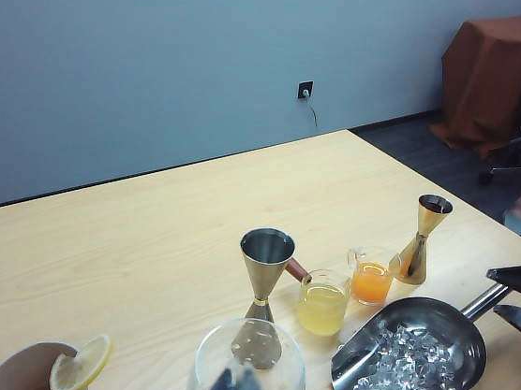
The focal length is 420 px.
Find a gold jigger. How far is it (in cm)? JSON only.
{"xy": [434, 207], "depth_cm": 55.4}
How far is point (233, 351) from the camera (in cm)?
25.8
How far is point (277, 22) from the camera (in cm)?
200.9
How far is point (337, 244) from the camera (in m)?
0.662
